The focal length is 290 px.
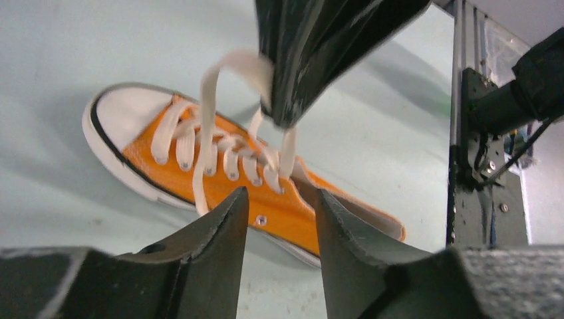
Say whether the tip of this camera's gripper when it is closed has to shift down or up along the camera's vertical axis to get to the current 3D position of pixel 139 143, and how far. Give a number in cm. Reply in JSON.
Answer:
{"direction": "up", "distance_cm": 2.9}

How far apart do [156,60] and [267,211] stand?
186 mm

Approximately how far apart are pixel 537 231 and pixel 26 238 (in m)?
0.547

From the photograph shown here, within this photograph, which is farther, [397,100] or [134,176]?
[397,100]

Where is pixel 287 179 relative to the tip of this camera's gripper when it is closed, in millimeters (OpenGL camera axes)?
(5, 4, -52)

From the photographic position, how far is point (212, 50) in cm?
30.3

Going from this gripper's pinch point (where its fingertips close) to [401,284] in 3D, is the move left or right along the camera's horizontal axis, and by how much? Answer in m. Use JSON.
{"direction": "right", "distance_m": 0.021}

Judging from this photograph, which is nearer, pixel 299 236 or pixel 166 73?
pixel 299 236

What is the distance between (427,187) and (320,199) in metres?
0.267

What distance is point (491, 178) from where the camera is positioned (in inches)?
14.57

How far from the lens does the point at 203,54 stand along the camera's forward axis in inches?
11.69

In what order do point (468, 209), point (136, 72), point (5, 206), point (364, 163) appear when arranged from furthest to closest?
point (468, 209)
point (364, 163)
point (136, 72)
point (5, 206)

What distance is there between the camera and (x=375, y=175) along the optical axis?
1.047ft

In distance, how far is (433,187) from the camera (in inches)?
13.57

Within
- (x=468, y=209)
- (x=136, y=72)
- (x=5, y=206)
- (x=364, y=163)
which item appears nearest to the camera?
(x=5, y=206)

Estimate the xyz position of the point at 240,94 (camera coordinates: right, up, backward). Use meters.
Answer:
(-0.045, 0.068, -0.295)

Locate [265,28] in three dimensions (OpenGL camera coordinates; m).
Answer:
(-0.007, 0.046, -0.099)

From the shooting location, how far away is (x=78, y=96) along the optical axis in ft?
0.772

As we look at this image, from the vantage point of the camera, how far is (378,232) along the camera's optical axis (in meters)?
0.089

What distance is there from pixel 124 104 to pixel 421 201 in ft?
1.028

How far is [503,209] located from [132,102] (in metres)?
0.435

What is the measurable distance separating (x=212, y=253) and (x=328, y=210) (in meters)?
0.052

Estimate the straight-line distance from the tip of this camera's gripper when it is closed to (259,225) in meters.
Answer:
0.072

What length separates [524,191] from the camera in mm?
402

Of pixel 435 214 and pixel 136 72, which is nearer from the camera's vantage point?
pixel 136 72

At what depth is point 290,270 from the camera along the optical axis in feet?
0.804

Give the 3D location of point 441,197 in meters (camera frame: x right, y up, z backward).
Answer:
(0.191, -0.045, -0.344)
